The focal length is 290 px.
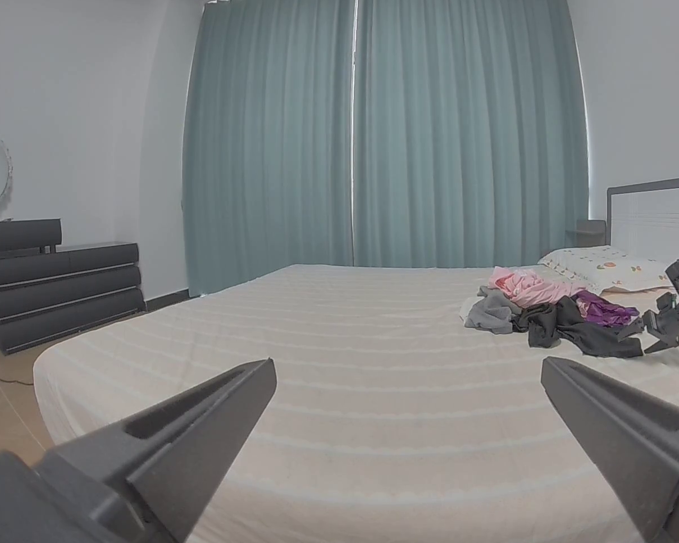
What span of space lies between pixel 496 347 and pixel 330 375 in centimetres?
37.8

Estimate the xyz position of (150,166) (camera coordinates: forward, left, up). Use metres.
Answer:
(2.177, 1.603, 0.791)

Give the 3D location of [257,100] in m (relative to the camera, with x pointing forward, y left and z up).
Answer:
(2.129, 0.725, 1.343)

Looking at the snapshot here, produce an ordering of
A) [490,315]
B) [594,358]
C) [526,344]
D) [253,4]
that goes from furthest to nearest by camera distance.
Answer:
[253,4] > [490,315] > [526,344] > [594,358]

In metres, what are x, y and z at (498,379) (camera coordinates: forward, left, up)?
(0.488, -0.288, -0.217)

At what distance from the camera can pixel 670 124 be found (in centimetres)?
60.5

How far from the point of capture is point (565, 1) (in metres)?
1.14

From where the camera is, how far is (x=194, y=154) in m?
2.43

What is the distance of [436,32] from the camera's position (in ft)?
5.14

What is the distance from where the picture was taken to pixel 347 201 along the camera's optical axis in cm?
202.5

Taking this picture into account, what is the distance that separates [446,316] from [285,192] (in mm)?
1703

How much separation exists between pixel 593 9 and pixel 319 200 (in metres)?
2.34

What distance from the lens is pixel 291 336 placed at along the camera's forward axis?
0.79 m

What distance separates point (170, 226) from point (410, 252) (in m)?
2.06

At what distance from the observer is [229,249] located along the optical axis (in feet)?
8.09

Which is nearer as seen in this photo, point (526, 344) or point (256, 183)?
point (526, 344)

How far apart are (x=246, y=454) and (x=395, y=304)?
0.71m

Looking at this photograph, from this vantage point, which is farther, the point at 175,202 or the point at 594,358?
the point at 175,202

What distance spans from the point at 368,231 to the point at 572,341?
1573 millimetres

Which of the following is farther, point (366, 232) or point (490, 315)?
point (366, 232)

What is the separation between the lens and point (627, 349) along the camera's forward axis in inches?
16.86

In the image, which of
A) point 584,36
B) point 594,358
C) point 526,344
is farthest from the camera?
point 584,36

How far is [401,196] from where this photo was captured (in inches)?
74.66
